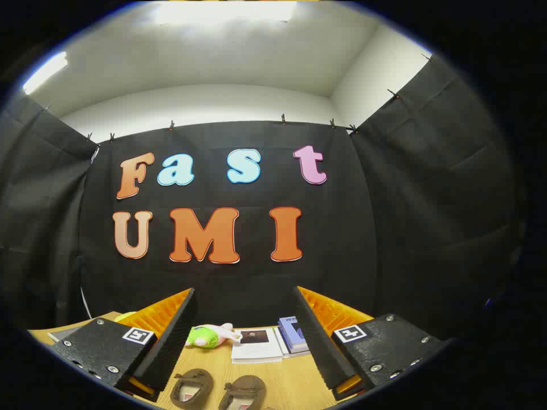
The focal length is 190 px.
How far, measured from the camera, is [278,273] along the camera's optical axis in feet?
2.830

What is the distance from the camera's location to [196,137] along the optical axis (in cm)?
110.5

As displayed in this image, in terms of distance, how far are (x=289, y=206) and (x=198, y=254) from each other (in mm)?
549

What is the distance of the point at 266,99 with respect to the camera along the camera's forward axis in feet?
6.783

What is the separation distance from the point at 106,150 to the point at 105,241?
2.907ft

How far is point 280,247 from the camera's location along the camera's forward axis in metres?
0.913

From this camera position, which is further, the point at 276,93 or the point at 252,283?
the point at 276,93

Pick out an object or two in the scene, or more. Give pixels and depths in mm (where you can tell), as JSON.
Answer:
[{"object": "bench", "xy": [298, 381]}, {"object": "plush toy", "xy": [209, 336], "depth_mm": 440}]

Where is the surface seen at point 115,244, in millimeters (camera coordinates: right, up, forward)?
(-888, -254, 758)

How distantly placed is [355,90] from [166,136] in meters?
2.428

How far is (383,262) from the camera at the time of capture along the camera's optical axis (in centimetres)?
87.4

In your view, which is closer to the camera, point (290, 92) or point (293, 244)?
point (293, 244)

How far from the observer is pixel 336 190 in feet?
3.546

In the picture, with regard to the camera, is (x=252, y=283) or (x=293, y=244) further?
(x=293, y=244)

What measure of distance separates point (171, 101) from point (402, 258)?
2.737 m

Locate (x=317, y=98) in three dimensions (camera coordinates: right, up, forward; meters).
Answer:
(0.739, 1.878, 2.388)

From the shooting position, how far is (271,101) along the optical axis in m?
2.078

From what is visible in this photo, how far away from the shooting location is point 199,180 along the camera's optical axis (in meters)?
0.985
